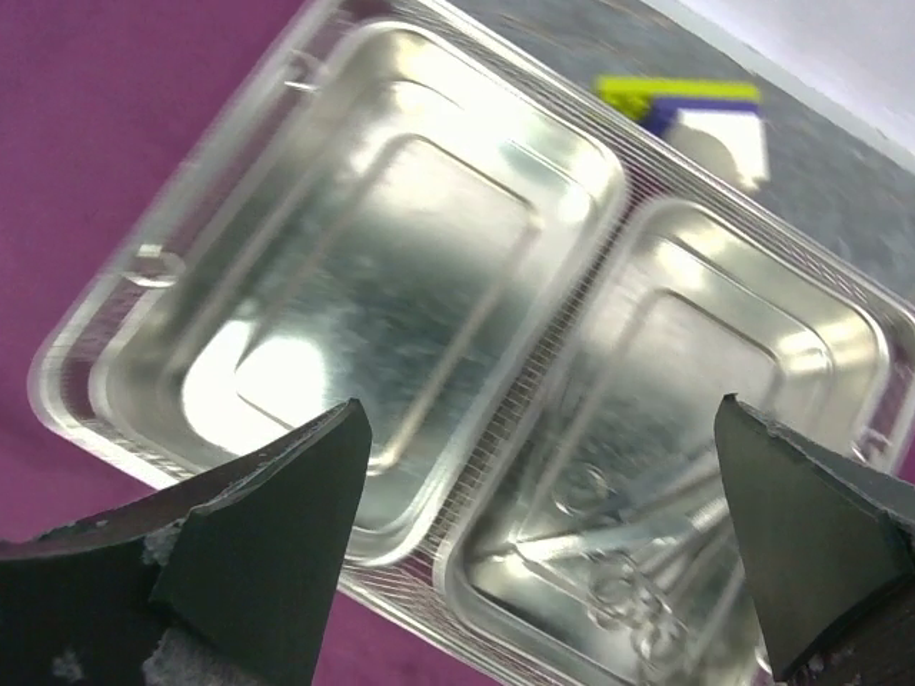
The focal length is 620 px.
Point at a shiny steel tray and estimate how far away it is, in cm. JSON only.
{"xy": [401, 239], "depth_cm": 33.7}
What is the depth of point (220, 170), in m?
0.267
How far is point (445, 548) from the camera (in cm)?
27.4
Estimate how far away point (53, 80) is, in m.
0.325
